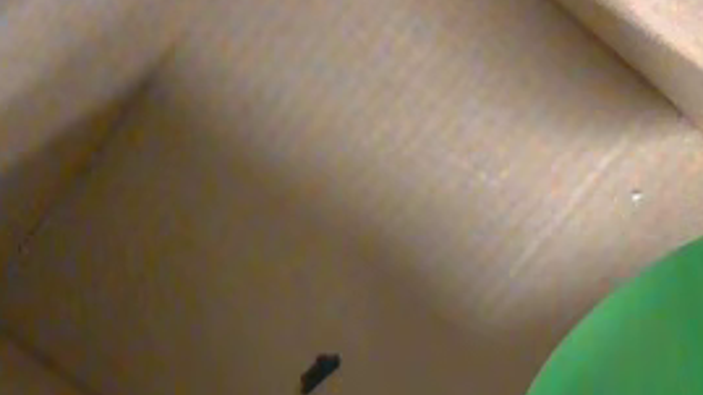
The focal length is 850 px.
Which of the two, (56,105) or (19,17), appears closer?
(19,17)

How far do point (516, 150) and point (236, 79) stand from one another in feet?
0.20

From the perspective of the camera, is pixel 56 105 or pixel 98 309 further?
pixel 98 309

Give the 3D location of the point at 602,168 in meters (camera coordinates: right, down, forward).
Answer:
(0.054, -0.006, 0.178)

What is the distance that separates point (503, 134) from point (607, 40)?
2.9 cm

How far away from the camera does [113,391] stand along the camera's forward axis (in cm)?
21.6

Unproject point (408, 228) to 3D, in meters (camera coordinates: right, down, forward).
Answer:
(0.013, 0.007, 0.191)

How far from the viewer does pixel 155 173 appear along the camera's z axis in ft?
0.67

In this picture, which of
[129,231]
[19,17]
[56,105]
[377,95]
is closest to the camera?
[19,17]

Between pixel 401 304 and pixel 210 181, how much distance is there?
0.05 m

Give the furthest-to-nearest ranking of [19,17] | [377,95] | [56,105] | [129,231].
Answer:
[129,231], [377,95], [56,105], [19,17]

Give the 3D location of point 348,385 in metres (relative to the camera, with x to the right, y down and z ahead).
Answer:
(0.000, 0.045, 0.203)

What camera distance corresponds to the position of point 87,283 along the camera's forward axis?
0.21 m

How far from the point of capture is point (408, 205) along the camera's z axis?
0.19m

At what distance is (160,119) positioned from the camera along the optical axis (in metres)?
0.20

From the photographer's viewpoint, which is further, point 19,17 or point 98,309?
point 98,309

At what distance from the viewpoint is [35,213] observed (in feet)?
0.66

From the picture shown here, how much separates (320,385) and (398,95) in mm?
72

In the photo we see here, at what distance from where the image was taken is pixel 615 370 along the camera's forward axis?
77mm

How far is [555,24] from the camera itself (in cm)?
17.5

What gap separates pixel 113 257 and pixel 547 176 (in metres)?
0.10

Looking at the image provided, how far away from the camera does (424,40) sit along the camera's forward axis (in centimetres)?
18.2

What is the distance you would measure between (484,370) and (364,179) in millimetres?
52
